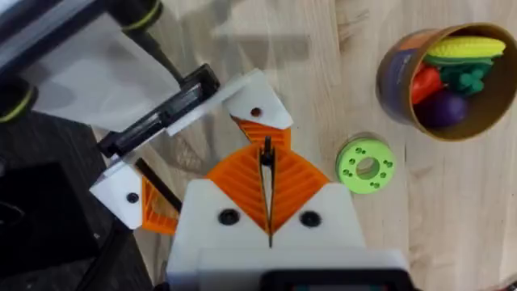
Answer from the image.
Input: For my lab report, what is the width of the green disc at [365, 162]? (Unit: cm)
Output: 9.2 cm.
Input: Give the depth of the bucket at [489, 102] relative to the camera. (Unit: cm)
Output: 37.6 cm.
